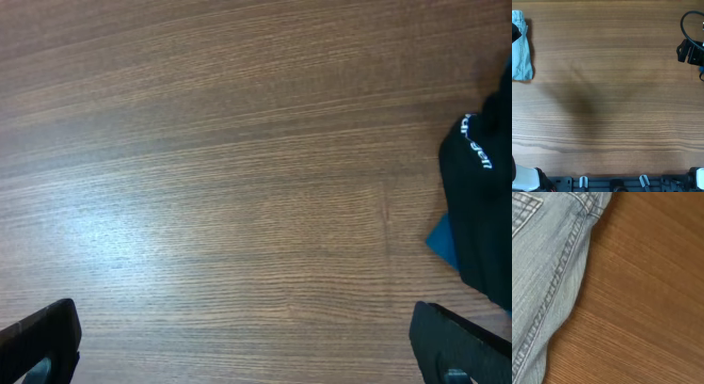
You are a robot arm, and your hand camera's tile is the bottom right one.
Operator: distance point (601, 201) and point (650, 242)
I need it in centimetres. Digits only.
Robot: 9.3
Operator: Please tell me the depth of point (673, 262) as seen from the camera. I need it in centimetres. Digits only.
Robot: 38.6
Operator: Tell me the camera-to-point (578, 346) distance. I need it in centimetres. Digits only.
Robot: 33.4
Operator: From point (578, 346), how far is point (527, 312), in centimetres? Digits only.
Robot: 7.9
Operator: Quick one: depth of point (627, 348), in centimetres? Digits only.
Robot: 35.1
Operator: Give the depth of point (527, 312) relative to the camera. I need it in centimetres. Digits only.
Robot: 27.4
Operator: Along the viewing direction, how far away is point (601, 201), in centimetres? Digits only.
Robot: 30.9
